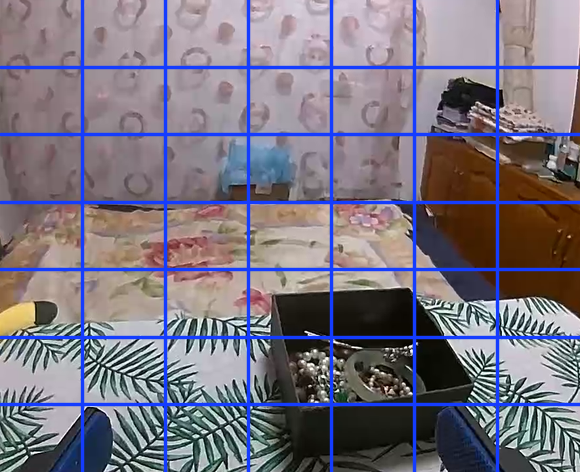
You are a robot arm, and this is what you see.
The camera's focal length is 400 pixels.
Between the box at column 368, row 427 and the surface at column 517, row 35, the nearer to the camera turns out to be the box at column 368, row 427.
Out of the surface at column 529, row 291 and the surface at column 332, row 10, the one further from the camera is the surface at column 332, row 10.
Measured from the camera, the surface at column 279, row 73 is 1.99 metres away.
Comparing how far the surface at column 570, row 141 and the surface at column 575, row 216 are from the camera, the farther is the surface at column 570, row 141.
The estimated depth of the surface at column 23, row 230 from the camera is 1.21 metres.
